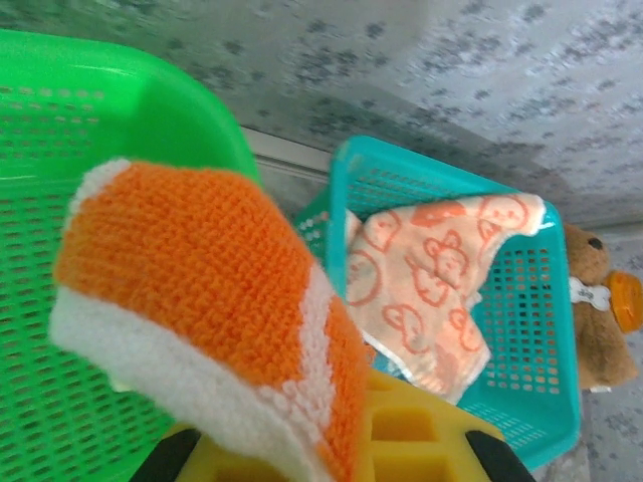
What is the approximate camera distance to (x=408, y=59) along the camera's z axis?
0.256 meters

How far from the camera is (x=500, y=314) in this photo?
48.7cm

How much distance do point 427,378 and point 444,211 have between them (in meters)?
0.152

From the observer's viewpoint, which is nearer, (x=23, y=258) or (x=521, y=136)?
(x=23, y=258)

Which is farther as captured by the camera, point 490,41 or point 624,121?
point 624,121

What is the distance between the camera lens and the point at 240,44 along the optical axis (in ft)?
0.786

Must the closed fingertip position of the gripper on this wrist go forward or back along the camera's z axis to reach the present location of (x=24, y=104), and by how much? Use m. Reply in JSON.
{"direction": "forward", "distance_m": 0.085}

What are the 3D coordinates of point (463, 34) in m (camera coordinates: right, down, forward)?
(0.081, -0.123, 0.232)

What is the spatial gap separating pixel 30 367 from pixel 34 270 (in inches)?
2.13

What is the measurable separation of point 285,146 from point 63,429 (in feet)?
0.904

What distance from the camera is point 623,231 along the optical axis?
727 millimetres

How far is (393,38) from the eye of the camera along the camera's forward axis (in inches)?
9.27

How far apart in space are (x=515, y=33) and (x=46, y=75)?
0.810 ft

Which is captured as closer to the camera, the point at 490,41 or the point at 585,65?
the point at 490,41

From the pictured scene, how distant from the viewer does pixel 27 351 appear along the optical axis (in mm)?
219

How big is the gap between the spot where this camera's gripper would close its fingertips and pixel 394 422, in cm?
2.4

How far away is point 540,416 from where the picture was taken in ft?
1.429

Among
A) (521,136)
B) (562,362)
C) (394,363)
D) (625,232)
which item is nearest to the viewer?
(394,363)

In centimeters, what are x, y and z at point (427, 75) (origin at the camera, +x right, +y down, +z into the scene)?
(7.1, -11.6, 27.4)

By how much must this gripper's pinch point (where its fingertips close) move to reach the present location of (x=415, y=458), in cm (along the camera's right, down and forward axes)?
(1.2, -0.3, -3.5)

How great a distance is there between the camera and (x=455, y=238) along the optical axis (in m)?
0.384

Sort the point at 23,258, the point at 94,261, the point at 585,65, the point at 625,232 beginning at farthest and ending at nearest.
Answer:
the point at 625,232 > the point at 585,65 > the point at 23,258 > the point at 94,261

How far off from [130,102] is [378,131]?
22.3 centimetres

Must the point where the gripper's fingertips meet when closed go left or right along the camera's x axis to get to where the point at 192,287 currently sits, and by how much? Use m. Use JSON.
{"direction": "left", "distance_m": 0.018}

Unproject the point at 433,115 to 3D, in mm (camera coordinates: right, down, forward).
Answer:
(91, -107, 334)

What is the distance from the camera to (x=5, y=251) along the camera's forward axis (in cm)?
21.8

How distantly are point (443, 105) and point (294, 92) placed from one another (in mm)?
120
